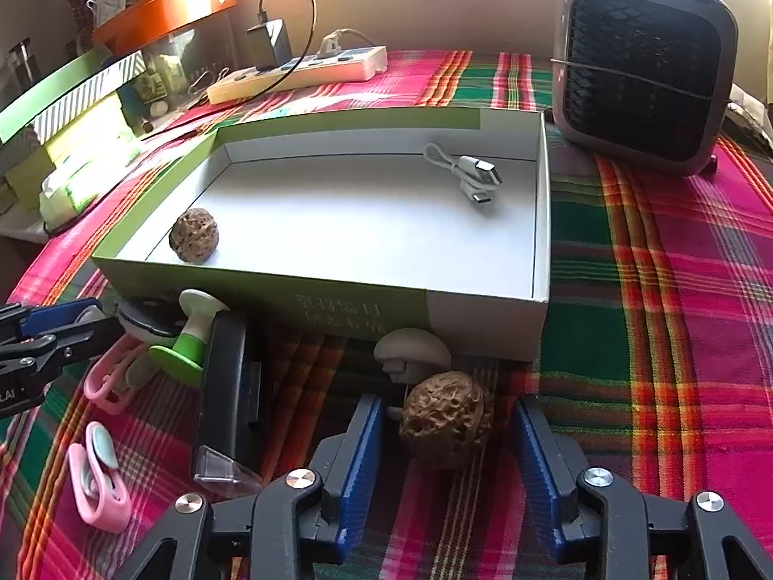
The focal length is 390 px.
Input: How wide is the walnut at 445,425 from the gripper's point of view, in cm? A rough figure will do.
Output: About 3 cm
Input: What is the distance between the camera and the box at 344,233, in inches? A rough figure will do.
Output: About 8 in
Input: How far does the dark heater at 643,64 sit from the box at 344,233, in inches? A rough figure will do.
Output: About 8 in
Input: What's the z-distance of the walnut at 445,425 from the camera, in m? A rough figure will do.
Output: About 0.10 m
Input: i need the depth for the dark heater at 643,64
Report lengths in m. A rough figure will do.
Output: About 0.17 m
